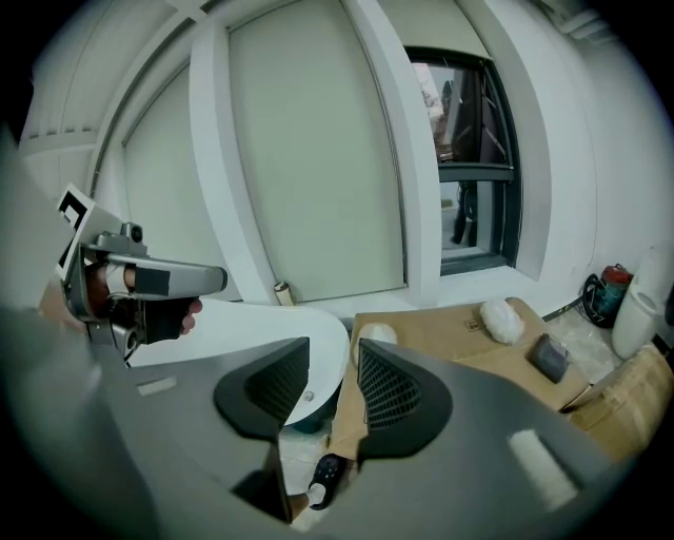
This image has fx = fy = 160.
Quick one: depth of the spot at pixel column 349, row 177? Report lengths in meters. 0.72
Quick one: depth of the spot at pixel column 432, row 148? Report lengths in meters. 0.46
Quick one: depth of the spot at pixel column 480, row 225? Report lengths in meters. 0.89
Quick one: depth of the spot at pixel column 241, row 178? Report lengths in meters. 0.74
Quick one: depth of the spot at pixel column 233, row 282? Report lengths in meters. 1.01
